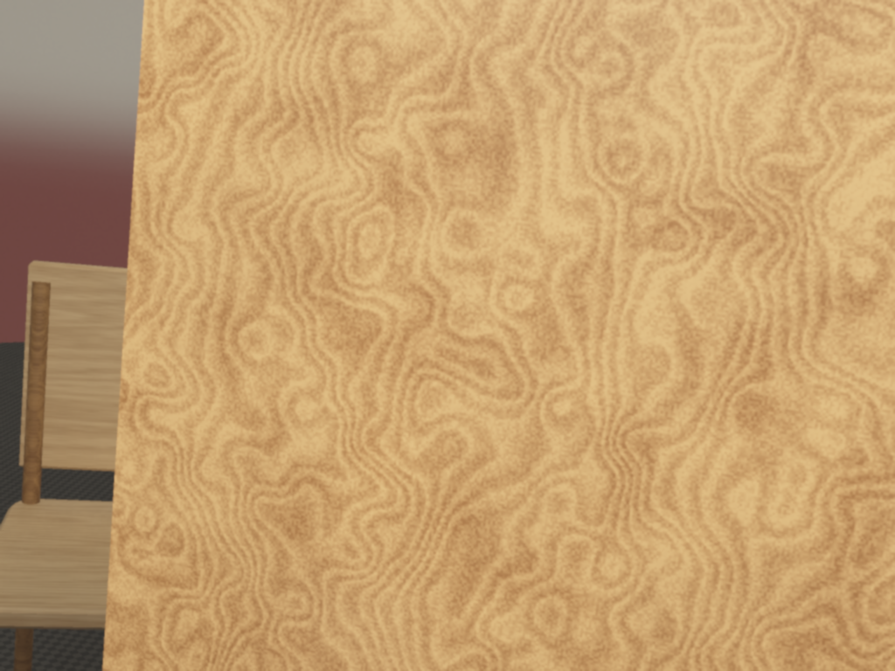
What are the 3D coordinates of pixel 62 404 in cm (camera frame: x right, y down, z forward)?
(-61.4, 11.1, 180.4)

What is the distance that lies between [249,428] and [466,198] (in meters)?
0.06

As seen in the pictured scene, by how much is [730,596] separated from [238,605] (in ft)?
0.32

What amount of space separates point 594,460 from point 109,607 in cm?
10.9

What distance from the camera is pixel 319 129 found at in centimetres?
21.1

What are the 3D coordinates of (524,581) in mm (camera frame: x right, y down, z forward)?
(15, 46, 213)

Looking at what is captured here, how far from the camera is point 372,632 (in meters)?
0.22

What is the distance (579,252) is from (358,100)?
0.05 metres

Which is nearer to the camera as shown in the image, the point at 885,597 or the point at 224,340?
the point at 885,597

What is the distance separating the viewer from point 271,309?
21.9 centimetres

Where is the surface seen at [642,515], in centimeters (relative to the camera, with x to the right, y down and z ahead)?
(3.6, 3.3, 20.6)

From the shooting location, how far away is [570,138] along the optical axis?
199mm

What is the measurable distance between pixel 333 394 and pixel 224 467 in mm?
29

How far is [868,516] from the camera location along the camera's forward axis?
0.641 feet

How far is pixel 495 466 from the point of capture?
212 mm

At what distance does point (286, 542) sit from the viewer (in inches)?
8.87

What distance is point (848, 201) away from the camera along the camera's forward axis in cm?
18.9

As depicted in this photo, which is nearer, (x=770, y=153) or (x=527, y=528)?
(x=770, y=153)

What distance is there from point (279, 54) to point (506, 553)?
0.10 metres

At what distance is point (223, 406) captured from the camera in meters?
0.22
